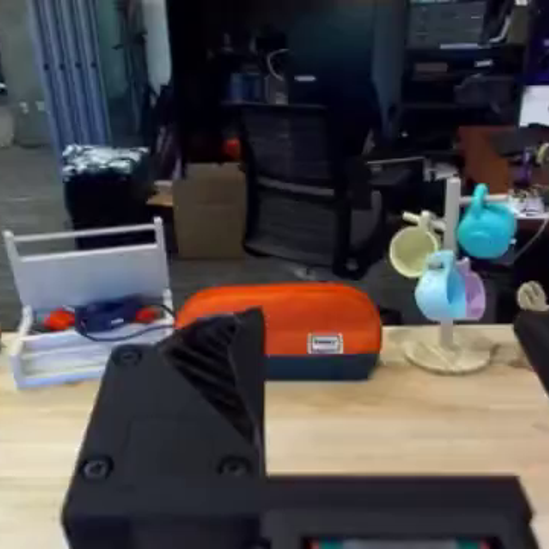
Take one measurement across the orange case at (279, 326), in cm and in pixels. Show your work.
Actual size ≈ 10.8 cm
Edges: (279, 282), (279, 378)
Size in pixels = 378 - 282 = 96 px
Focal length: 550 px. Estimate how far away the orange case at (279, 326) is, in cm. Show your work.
Distance from the camera = focal length × actual size / size in pixels = 550 × 10.8 / 96 = 61.9 cm
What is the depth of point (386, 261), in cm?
306.4
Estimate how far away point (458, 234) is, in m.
0.59
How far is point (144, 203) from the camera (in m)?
3.30
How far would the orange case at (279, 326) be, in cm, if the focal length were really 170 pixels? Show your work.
Distance from the camera = focal length × actual size / size in pixels = 170 × 10.8 / 96 = 19.1 cm
